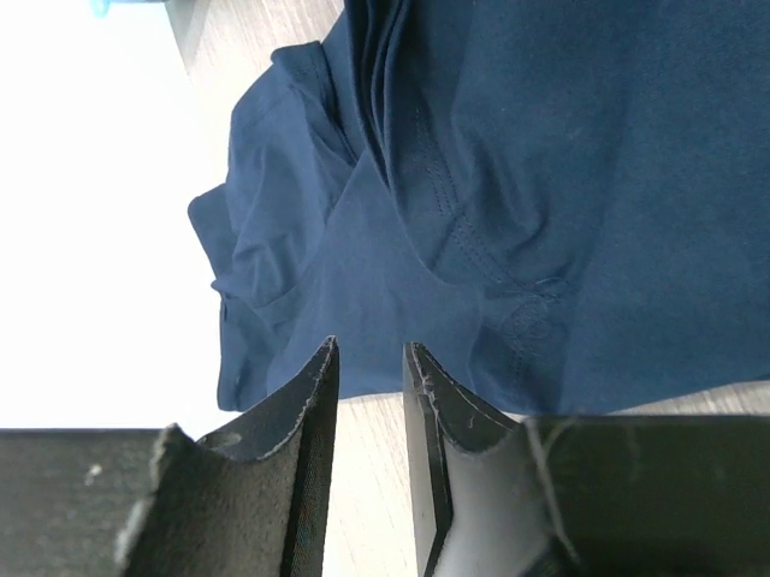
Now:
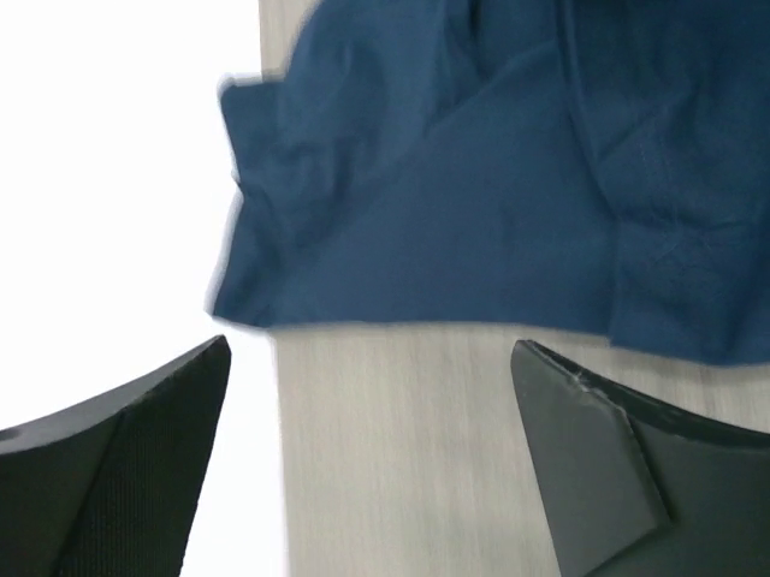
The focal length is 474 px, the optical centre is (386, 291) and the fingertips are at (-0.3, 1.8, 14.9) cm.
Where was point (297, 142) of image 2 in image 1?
[242, 245]
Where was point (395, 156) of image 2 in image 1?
[315, 245]
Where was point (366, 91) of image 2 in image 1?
[284, 189]
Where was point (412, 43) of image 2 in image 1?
[299, 144]
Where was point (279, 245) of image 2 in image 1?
[263, 335]
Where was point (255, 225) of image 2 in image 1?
[239, 322]
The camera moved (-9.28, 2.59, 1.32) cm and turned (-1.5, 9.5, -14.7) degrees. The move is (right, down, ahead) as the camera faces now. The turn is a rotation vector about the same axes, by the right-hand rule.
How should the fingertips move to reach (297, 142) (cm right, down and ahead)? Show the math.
In image 1: (242, 245)
Lens distortion: small
With the camera's turn undone = (242, 245) rotated by (1.5, -9.5, 14.7) degrees = (171, 181)
Disparity in x = 171 - 297 = -126 px
Pixels from centre = 171 - 386 = -215 px
Depth = (focal length * move right - pixels from centre * move ahead) / disparity = (474 * (-9.28) - (-215) * 1.32) / (-126) = (-4398.72 - (-283.8)) / (-126) = -4114.92 / (-126) = 32.7 cm
Right of the camera = (x - centre x) * depth / focal length = (297 - 386) * 32.7 / 474 = -6.1 cm
Down from the camera = (y - centre y) * depth / focal length = (142 - 291) * 32.7 / 474 = -10.3 cm
Offset = (right, down, depth) - fingertips = (-6.1, -10.3, 32.7) - (-0.3, 1.8, 14.9) = (-5.8, -12.1, 17.8) cm
Would the fingertips close on that exact spot? no
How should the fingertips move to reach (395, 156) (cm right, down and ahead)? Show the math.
In image 1: (315, 245)
Lens distortion: small
With the camera's turn undone = (315, 245) rotated by (1.5, -9.5, 14.7) degrees = (249, 203)
Disparity in x = 249 - 395 = -146 px
Pixels from centre = 249 - 386 = -137 px
Depth = (focal length * move right - pixels from centre * move ahead) / disparity = (474 * (-9.28) - (-137) * 1.32) / (-146) = (-4398.72 - (-180.84)) / (-146) = -4217.88 / (-146) = 28.9 cm
Right of the camera = (x - centre x) * depth / focal length = (395 - 386) * 28.9 / 474 = 0.5 cm
Down from the camera = (y - centre y) * depth / focal length = (156 - 291) * 28.9 / 474 = -8.2 cm
Offset = (right, down, depth) - fingertips = (0.5, -8.2, 28.9) - (-0.3, 1.8, 14.9) = (0.8, -10.0, 14.0) cm
Would the fingertips close on that exact spot? no
